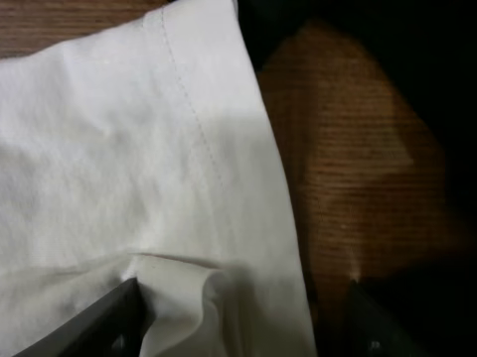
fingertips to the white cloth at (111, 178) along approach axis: 1.7 cm
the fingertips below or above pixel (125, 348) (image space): Above
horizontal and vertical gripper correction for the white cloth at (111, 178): Left 4.3 cm; up 3.0 cm
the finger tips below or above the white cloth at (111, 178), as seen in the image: Below
